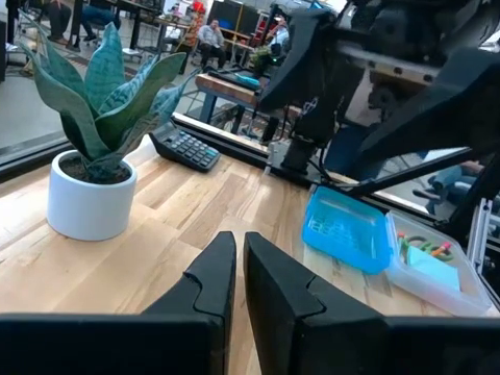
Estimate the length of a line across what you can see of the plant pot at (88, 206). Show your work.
Physical span ≈ 9.3 cm
Opposite edges: (49, 189), (131, 205)
Span in the image = √((131 - 49)² + (205 - 189)²) = 84 px
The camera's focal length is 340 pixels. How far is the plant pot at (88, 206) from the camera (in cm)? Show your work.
Depth = focal length · physical span / span in the image = 340 · 9.3 / 84 = 37.6 cm
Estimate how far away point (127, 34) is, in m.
4.626
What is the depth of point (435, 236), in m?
0.650
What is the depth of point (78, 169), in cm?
39.6
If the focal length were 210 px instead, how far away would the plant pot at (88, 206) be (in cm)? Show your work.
Depth = focal length · physical span / span in the image = 210 · 9.3 / 84 = 23.3 cm
